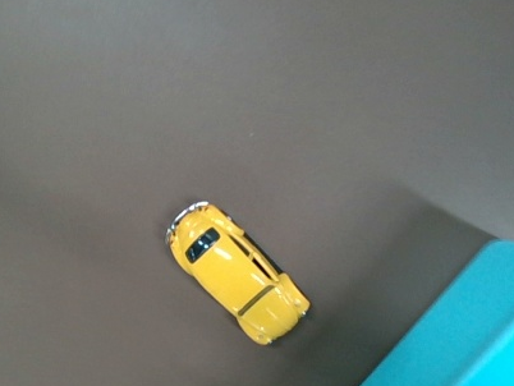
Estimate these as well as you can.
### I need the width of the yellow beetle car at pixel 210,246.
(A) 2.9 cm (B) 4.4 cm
B

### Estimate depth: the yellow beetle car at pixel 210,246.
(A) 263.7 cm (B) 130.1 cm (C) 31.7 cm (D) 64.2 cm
C

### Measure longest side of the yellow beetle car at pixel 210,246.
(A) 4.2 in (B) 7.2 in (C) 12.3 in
A

